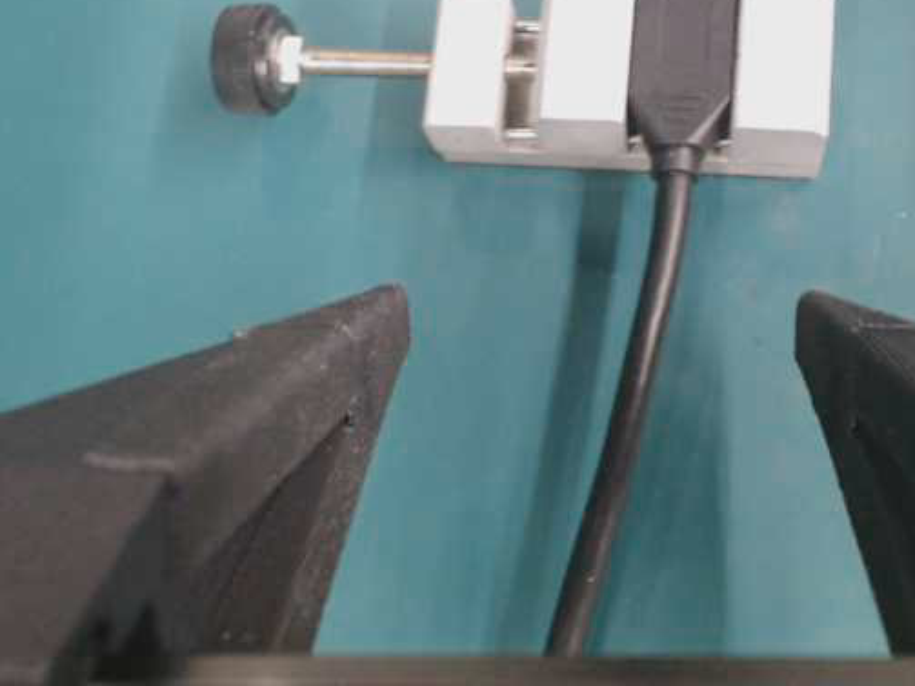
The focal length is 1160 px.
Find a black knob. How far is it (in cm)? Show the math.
Location: (248, 30)
Endpoints: (252, 4), (252, 113)
Span in the image = 113 - 4 = 109 px
Physical span ~ 1.8 cm
Depth = focal length * physical span / span in the image = 1160 * 1.8 / 109 = 19.2 cm
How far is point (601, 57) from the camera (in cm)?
17.9
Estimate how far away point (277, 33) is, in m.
0.192
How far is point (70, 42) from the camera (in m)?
0.220
